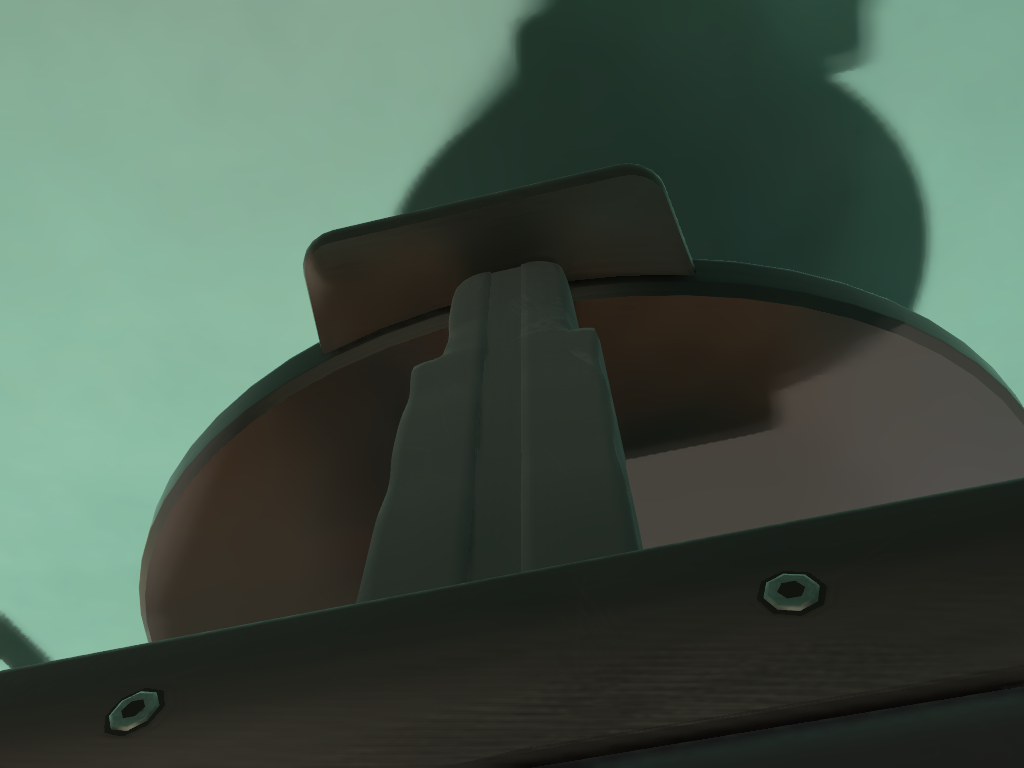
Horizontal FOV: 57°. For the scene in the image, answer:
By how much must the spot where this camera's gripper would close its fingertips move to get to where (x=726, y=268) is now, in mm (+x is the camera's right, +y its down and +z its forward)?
(41, -11, 4)

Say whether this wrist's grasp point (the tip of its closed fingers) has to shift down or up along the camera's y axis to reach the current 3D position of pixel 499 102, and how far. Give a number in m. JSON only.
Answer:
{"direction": "up", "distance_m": 0.107}

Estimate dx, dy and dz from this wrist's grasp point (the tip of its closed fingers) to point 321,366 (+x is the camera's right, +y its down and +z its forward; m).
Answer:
(-0.041, 0.008, 0.008)

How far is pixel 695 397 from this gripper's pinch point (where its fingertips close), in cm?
4.5

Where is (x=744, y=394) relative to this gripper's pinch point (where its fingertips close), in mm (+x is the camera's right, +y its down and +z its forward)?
(49, 14, 19)

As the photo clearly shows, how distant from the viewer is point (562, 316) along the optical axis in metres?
0.154

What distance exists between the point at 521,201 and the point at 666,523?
99 mm

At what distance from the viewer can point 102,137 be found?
15.72 inches

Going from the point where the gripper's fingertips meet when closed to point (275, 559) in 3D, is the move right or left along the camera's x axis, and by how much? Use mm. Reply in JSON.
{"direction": "left", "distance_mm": 60}

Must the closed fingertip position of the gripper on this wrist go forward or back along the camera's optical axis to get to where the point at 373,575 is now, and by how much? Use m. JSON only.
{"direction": "back", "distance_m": 0.085}

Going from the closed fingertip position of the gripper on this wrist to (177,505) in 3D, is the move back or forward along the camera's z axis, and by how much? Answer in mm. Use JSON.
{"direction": "forward", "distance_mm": 32}

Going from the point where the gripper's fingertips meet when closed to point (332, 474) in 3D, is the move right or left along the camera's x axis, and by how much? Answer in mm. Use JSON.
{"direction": "left", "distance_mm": 42}

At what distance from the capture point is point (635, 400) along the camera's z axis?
0.667 feet

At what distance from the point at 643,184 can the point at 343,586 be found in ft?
0.434

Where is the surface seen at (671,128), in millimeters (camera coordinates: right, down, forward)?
(69, -111, 410)

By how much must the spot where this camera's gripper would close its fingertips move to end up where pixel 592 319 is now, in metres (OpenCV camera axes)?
(0.014, -0.001, 0.002)

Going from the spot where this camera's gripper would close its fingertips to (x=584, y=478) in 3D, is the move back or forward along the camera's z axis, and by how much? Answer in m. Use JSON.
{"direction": "back", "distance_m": 0.079}

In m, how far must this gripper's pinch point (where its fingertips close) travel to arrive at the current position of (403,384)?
0.029

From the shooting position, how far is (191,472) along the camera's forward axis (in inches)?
8.31

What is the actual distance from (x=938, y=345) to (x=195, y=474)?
164 mm
